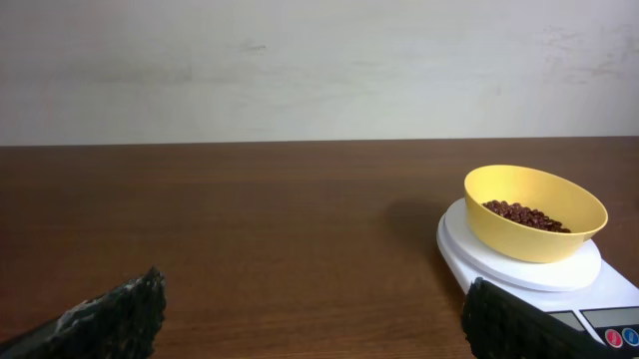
How far does the camera sit from the surface at (398,150)? A rough figure will do.
61 centimetres

Which of these two is further from the camera: the surface at (485,78), the surface at (350,340)?
the surface at (485,78)

Report the point-to-point distance between the surface at (350,340) and the surface at (525,337). A rough figure will do.
22 centimetres

Could you estimate how far the surface at (191,228) is from the camera? A rough figure will do.
39 centimetres

Which one is more in the foreground, the surface at (575,44) or the surface at (525,337)?
the surface at (525,337)

Say the depth of the surface at (566,36). A rough figure will do.
58 centimetres

